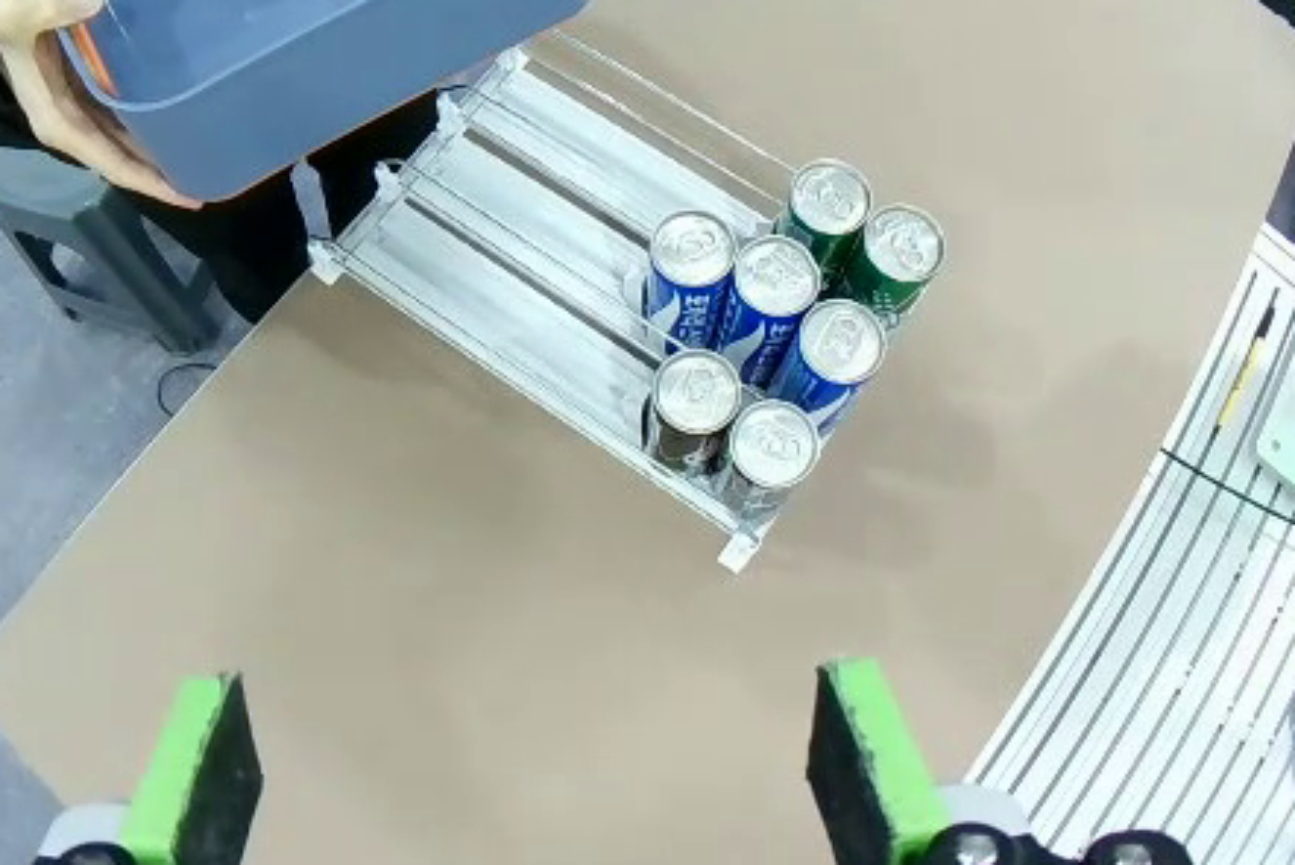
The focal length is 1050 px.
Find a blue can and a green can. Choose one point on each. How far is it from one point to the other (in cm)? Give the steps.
Blue can: pixel (774, 271), depth ~ 60.5 cm
Green can: pixel (892, 265), depth ~ 60.3 cm
Gap across the image ~ 7.3 cm
Depth gap = 60.5 - 60.3 = 0.2 cm
Distance = sqrt(gap across the image**2 + depth gap**2) = sqrt(7.3**2 + 0.2**2) = 7.3 cm
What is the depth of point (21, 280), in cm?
178.5
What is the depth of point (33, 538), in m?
1.62
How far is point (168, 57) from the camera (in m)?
0.56
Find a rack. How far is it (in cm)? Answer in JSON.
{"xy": [502, 236], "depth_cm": 77.4}
